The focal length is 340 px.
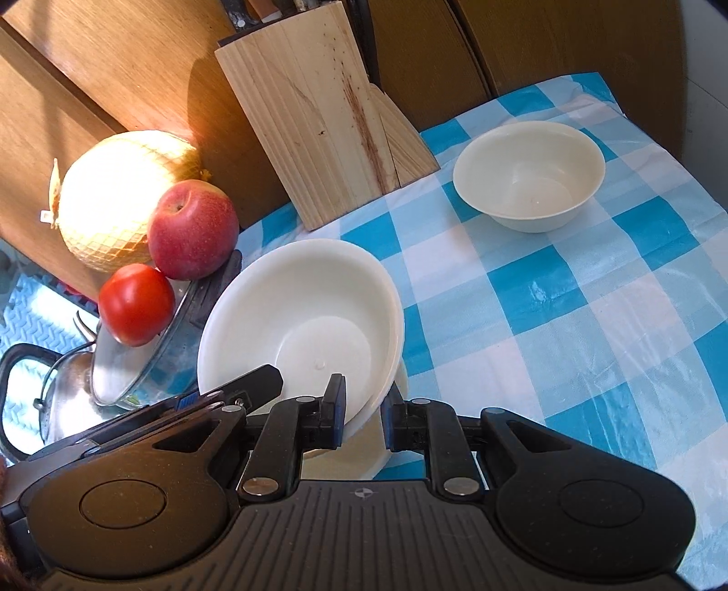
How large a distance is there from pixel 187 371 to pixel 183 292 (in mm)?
85

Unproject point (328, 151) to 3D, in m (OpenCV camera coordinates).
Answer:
(-0.032, -0.144, 0.289)

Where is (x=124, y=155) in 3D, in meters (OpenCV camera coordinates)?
(-0.219, -0.140, 0.231)

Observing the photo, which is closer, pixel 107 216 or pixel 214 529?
pixel 214 529

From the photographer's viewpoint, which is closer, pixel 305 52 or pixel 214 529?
pixel 214 529

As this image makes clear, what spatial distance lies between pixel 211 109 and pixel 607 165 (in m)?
0.395

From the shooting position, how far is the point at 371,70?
0.810ft

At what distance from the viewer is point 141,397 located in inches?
11.13

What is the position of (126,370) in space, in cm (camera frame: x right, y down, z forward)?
(-22.8, 6.1, 26.6)

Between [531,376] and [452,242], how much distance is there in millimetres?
125

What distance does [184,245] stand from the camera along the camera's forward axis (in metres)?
0.235

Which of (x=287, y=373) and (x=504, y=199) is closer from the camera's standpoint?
(x=287, y=373)

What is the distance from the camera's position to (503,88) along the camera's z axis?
1.012 feet

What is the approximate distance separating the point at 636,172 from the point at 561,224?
110mm

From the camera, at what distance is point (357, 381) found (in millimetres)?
162

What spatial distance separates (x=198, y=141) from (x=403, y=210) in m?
0.250

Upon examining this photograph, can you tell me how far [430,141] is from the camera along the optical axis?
344 mm

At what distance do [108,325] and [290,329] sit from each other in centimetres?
17.4

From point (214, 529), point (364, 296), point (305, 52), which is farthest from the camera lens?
point (305, 52)

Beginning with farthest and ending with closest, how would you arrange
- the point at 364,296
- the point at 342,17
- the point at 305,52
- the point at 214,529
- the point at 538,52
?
the point at 538,52
the point at 305,52
the point at 342,17
the point at 364,296
the point at 214,529

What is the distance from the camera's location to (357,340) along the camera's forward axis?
0.562 ft

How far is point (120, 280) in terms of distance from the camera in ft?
0.729

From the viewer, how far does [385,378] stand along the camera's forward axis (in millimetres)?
122
